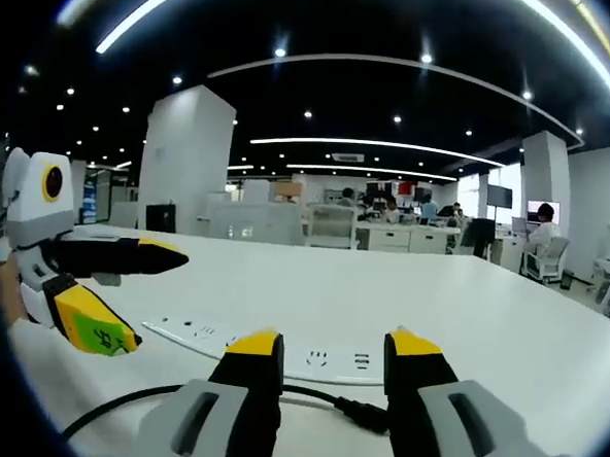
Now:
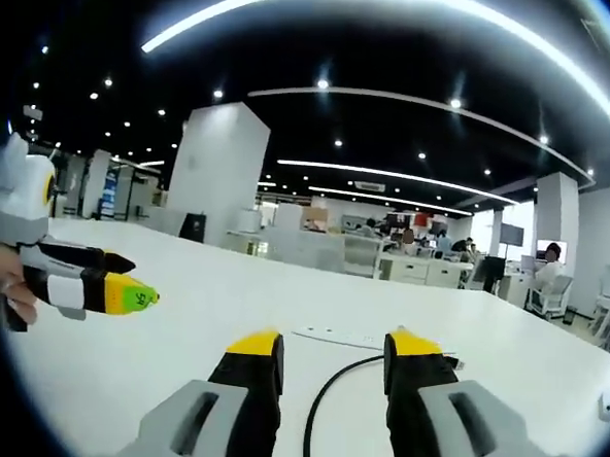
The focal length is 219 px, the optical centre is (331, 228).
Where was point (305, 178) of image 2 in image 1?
[281, 156]
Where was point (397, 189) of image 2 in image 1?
[376, 158]
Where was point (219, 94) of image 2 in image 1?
[179, 80]
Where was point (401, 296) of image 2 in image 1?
[353, 269]
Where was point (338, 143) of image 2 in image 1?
[308, 115]
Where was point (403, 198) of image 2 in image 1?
[384, 167]
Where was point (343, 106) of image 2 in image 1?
[310, 75]
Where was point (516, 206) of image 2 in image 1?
[503, 168]
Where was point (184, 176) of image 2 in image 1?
[152, 169]
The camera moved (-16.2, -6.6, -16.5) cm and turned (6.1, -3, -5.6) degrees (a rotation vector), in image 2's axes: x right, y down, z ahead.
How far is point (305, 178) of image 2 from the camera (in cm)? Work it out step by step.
In image 1: (281, 156)
Lens distortion: small
Without the rotation = (281, 156) rotated by (-6.1, 3, 5.6) degrees = (300, 178)
Shift in x = 300 - 305 = -5 px, too small to triangulate
Depth by eye ≈ 491.0 cm
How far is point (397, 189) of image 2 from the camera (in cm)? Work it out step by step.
In image 1: (376, 158)
Lens distortion: small
Without the rotation = (376, 158) rotated by (-6.1, 3, 5.6) degrees = (392, 187)
Shift in x = 392 - 397 = -5 px, too small to triangulate
Depth by eye ≈ 506.2 cm
